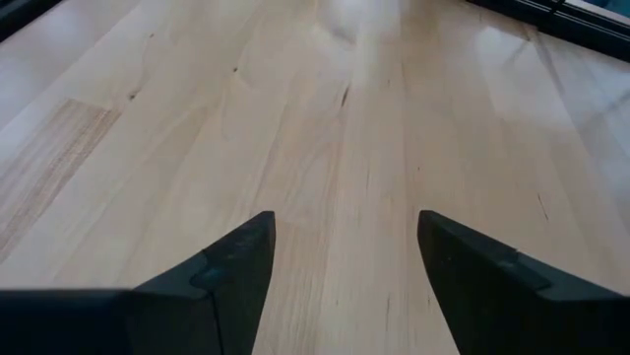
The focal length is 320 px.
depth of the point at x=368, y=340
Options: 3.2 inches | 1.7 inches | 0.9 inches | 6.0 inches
6.0 inches
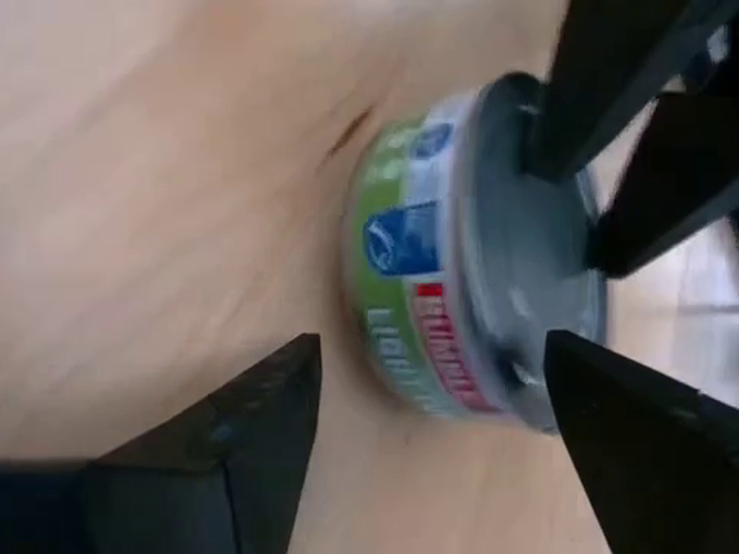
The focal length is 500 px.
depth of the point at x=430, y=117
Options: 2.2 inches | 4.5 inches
4.5 inches
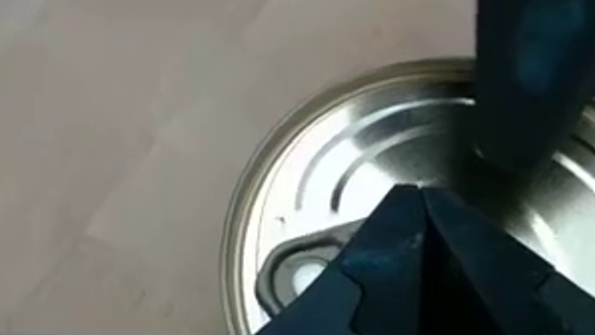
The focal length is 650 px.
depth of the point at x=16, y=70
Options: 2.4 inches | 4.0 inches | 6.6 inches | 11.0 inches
6.6 inches
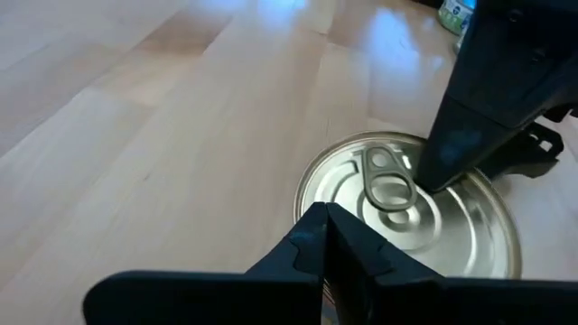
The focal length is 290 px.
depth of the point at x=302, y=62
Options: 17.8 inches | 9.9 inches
9.9 inches
